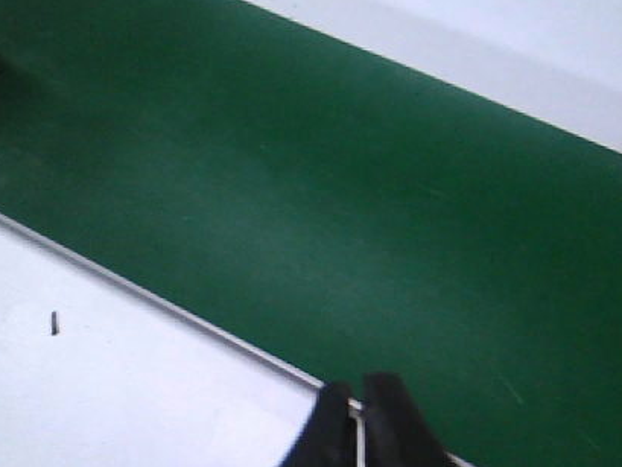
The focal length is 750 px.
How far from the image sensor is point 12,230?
42.2cm

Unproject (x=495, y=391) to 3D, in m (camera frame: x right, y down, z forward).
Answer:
(0.072, 0.062, 0.290)

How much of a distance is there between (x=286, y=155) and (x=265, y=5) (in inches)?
6.11

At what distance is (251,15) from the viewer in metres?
0.365

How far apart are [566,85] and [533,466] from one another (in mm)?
221

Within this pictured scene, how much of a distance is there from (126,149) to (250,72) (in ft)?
0.221

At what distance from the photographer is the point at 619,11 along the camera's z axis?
421 mm

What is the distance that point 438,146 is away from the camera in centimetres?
32.8

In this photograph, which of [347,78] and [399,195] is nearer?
[399,195]

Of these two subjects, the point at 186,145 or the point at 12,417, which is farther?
the point at 12,417

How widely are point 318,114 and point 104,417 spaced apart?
0.183 m

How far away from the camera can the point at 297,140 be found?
1.111ft

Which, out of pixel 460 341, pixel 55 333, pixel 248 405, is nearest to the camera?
pixel 460 341

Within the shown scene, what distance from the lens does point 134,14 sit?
37.6cm

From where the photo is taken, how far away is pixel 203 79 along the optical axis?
14.05 inches

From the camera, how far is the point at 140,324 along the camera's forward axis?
1.290 feet

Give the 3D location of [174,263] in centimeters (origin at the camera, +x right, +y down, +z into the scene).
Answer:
(-5.9, 1.3, 32.5)

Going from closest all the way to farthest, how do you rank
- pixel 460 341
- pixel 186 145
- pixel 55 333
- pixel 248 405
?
pixel 460 341 < pixel 186 145 < pixel 248 405 < pixel 55 333

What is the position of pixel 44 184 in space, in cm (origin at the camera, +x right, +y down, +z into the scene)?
(-12.0, -2.2, 34.7)

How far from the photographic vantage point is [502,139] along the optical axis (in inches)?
12.81

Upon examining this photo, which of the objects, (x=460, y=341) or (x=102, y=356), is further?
(x=102, y=356)

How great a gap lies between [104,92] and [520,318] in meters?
0.218

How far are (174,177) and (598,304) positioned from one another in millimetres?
190
